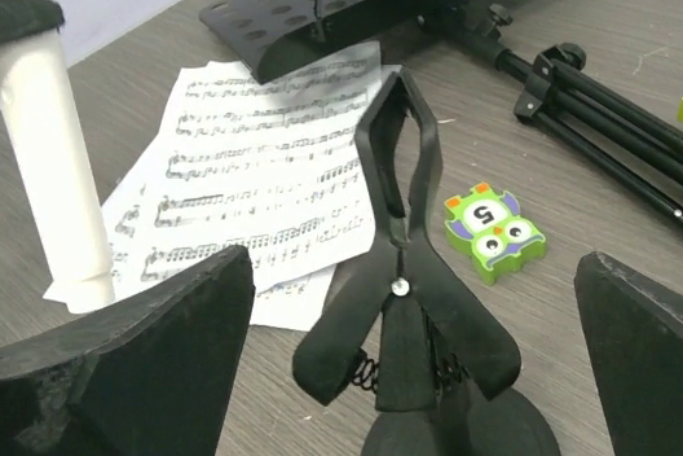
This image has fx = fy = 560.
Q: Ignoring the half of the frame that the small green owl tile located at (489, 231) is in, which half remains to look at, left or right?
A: Left.
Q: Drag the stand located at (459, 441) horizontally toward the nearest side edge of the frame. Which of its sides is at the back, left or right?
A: Left.
